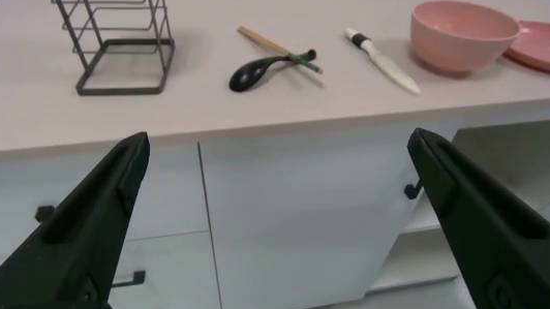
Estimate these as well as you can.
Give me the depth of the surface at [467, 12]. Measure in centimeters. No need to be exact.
57 centimeters
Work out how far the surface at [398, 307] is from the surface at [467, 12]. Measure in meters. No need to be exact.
0.83 meters
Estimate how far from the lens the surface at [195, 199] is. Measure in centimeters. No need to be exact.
50 centimeters
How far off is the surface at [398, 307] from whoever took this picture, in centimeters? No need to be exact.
102 centimeters
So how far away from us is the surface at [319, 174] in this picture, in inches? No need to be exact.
20 inches
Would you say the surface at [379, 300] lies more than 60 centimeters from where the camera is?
yes
